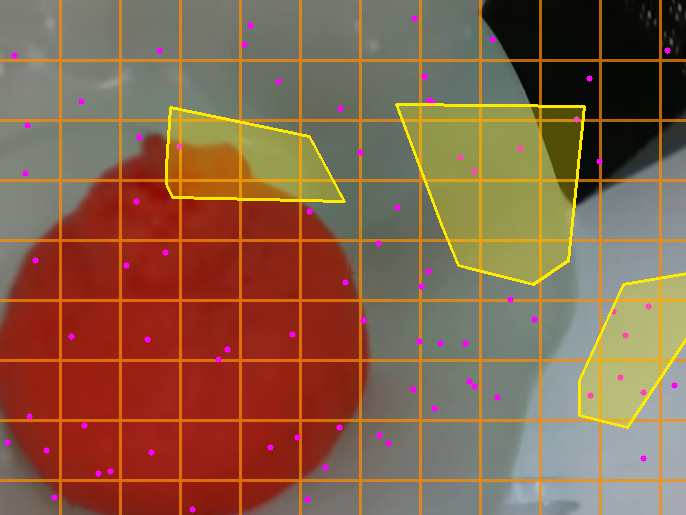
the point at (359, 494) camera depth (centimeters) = 19.0
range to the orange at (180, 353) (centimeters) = 16.7
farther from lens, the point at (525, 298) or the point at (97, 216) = point at (525, 298)
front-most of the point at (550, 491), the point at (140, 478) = point at (140, 478)
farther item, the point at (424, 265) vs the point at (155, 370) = point at (424, 265)
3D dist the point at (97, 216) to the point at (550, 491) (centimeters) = 15.2
